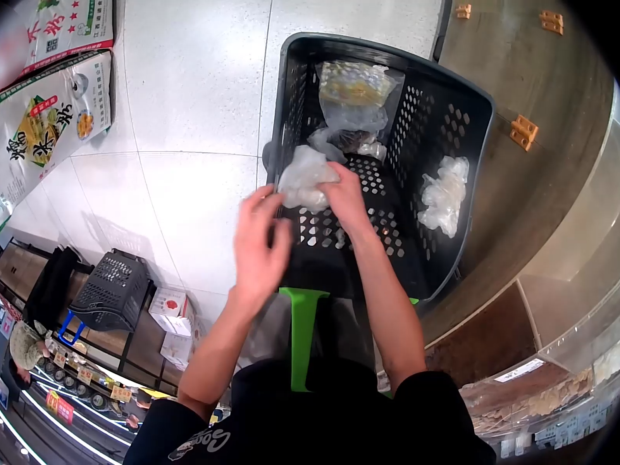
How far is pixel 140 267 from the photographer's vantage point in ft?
4.642

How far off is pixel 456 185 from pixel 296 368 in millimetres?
451

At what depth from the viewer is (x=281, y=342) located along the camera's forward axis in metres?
0.467

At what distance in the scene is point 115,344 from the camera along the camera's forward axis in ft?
3.800

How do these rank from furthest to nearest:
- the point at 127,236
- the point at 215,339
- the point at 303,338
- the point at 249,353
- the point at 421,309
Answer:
1. the point at 127,236
2. the point at 421,309
3. the point at 249,353
4. the point at 303,338
5. the point at 215,339

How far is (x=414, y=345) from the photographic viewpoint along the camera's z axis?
314 millimetres

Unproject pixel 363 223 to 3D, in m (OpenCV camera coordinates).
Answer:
(0.084, -0.014, 0.372)

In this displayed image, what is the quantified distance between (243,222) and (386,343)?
0.921 ft

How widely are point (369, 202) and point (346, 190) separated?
315 mm

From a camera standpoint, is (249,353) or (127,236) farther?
(127,236)

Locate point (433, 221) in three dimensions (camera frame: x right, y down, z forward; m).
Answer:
(0.244, -0.025, 0.424)

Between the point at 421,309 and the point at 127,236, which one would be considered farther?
the point at 127,236

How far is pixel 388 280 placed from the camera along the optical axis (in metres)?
0.359

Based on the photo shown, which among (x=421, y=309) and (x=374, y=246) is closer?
(x=374, y=246)

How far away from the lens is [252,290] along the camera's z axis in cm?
28.7

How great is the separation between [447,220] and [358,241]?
0.202 m

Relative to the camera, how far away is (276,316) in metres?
0.509

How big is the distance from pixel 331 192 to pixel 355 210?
49 mm

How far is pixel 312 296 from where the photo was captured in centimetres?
45.7

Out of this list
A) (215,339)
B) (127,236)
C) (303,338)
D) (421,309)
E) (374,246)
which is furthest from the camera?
(127,236)

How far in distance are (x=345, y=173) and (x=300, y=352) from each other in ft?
1.061

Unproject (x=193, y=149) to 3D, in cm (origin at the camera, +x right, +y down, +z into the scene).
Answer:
(-49.4, -36.6, 89.5)

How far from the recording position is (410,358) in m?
0.307
